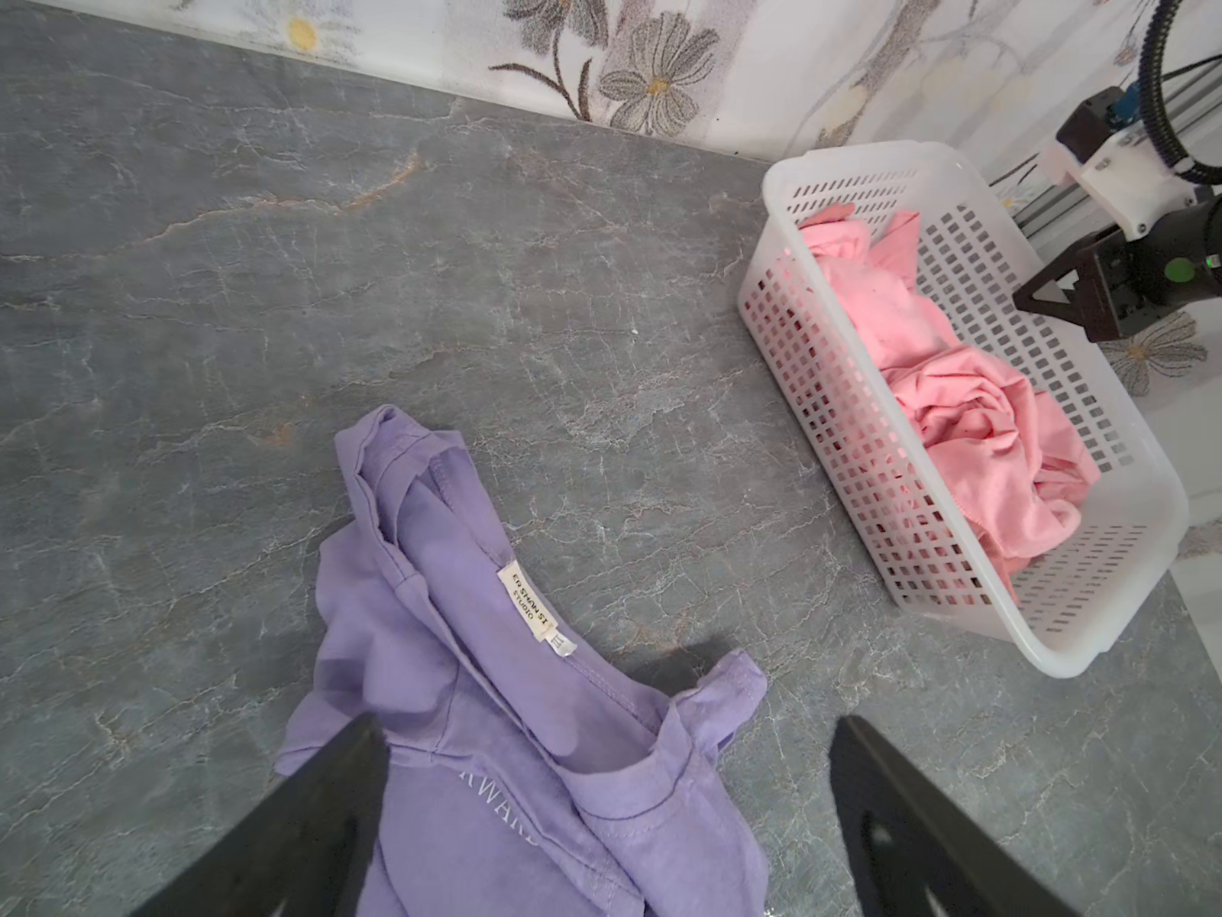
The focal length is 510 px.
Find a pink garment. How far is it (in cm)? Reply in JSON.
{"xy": [1005, 447], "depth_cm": 38.3}
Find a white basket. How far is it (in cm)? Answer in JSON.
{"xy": [1081, 590], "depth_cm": 36.3}
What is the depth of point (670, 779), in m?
0.245
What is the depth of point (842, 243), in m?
0.432
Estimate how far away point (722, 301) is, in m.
0.442
